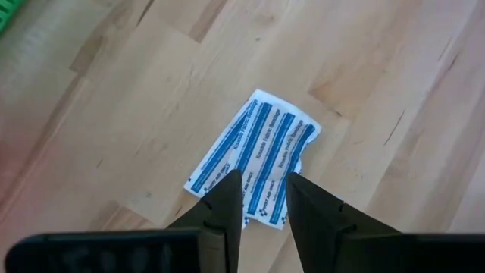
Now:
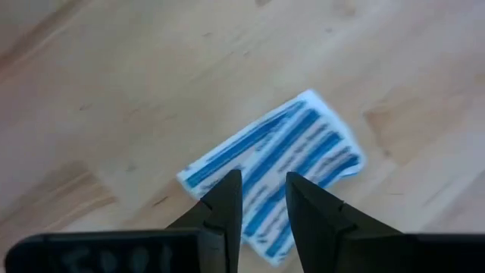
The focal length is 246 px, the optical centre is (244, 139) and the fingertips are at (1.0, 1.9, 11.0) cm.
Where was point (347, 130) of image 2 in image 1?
[296, 109]
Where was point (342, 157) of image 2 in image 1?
[300, 130]
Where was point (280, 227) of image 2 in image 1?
[275, 198]
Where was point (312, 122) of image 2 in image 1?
[268, 112]
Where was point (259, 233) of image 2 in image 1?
[259, 209]
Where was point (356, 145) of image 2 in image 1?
[307, 117]
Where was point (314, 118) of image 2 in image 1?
[268, 109]
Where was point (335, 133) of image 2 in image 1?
[287, 114]
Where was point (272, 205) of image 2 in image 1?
[262, 184]
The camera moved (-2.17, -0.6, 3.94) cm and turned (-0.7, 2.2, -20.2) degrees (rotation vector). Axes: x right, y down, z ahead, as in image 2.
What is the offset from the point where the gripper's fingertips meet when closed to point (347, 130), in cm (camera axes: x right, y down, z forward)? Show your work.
In image 1: (296, 109)
Lens distortion: small
Without the rotation = (296, 109) rotated by (0.7, -2.2, 20.2) degrees = (294, 124)
Parallax in x = 294 − 347 = -53 px
Pixels from centre = 294 − 244 = 50 px
Depth = (focal length × move right − pixels from centre × move ahead) ÷ parallax = (246 × (-2.17) − 50 × 3.94) ÷ (-53) = (-533.82 − 197) ÷ (-53) = -730.82 ÷ (-53) = 13.8 cm
Right of the camera = (x − centre x) × depth ÷ focal length = (347 − 244) × 13.8 ÷ 246 = 5.8 cm
Down from the camera = (y − centre y) × depth ÷ focal length = (130 − 139) × 13.8 ÷ 246 = -0.5 cm
From the fingertips = (right, down, depth) − fingertips = (5.8, -0.5, 13.8) − (1.0, 1.9, 11.0) = (4.8, -2.4, 2.8) cm
Between the fingers? no
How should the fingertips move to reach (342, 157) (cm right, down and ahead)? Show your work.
In image 1: (300, 130)
Lens distortion: small
Without the rotation = (300, 130) rotated by (0.7, -2.2, 20.2) degrees = (291, 145)
Parallax in x = 291 − 342 = -51 px
Pixels from centre = 291 − 244 = 47 px
Depth = (focal length × move right − pixels from centre × move ahead) ÷ parallax = (246 × (-2.17) − 47 × 3.94) ÷ (-51) = (-533.82 − 185.18) ÷ (-51) = -719 ÷ (-51) = 14.1 cm
Right of the camera = (x − centre x) × depth ÷ focal length = (342 − 244) × 14.1 ÷ 246 = 5.6 cm
Down from the camera = (y − centre y) × depth ÷ focal length = (157 − 139) × 14.1 ÷ 246 = 1.0 cm
From the fingertips = (right, down, depth) − fingertips = (5.6, 1.0, 14.1) − (1.0, 1.9, 11.0) = (4.6, -0.9, 3.1) cm
Between the fingers? no
